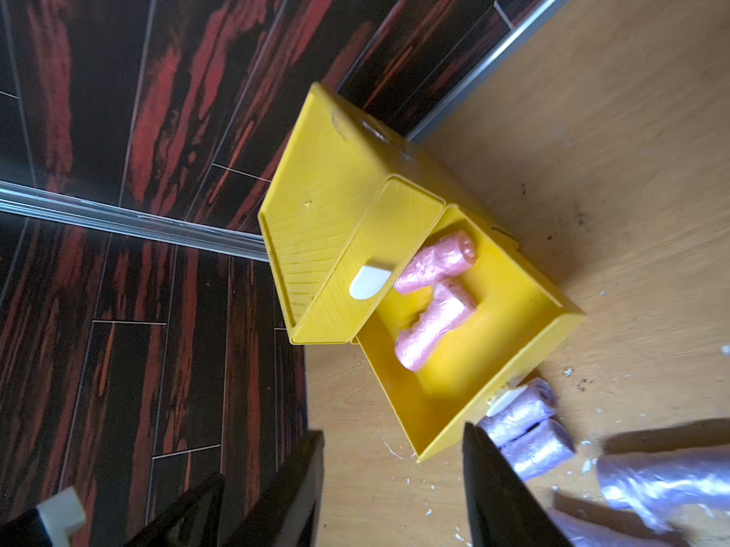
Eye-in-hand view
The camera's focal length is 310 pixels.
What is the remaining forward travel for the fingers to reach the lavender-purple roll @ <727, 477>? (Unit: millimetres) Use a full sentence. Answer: In the gripper's forward direction, the gap from the tips to the lavender-purple roll @ <727, 477> measures 68 mm.
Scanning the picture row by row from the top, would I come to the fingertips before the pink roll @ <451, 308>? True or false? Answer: False.
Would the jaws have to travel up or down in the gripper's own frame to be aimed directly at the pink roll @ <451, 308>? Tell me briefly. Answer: Go down.
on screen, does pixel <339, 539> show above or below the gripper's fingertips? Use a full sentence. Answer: Pixel <339, 539> appears below the gripper's fingertips in the picture.
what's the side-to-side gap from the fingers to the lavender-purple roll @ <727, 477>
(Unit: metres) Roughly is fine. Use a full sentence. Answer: With respect to the gripper tips, the lateral displacement of the lavender-purple roll @ <727, 477> is 0.23 m to the right.
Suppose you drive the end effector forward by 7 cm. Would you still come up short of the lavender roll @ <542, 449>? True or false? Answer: true
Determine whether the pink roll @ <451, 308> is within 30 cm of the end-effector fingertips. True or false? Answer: true
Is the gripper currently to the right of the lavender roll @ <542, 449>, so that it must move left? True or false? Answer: false
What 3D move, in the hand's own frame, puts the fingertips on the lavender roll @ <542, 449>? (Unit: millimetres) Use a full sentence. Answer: You'd move 150 mm to the right, 189 mm down and 133 mm forward.
